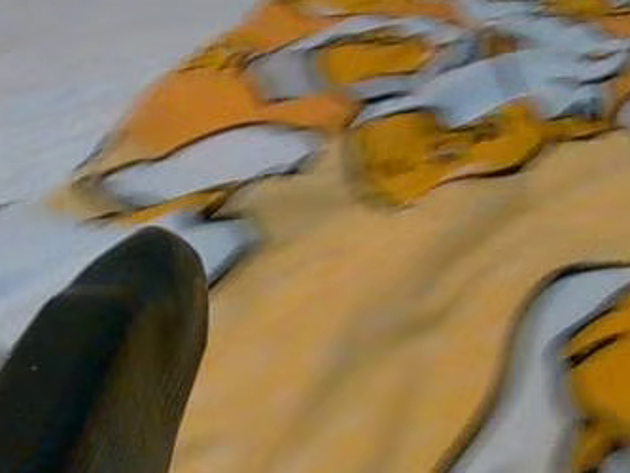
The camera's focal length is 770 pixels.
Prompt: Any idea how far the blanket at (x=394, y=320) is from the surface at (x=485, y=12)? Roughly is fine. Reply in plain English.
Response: The surface at (x=485, y=12) lies at a distance from the blanket at (x=394, y=320) of about 49 cm.

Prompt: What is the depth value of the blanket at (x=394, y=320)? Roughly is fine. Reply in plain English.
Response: As far as I can tell, the blanket at (x=394, y=320) is 31 cm from the camera.

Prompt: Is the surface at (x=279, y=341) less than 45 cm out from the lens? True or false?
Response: True.

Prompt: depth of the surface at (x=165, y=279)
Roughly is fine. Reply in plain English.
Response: From the viewpoint of this photo, the surface at (x=165, y=279) is 9 cm away.

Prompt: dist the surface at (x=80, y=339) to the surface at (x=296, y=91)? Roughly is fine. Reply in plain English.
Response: The distance separating the surface at (x=80, y=339) and the surface at (x=296, y=91) is roughly 48 cm.

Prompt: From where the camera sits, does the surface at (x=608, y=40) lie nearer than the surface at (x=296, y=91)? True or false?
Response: False.

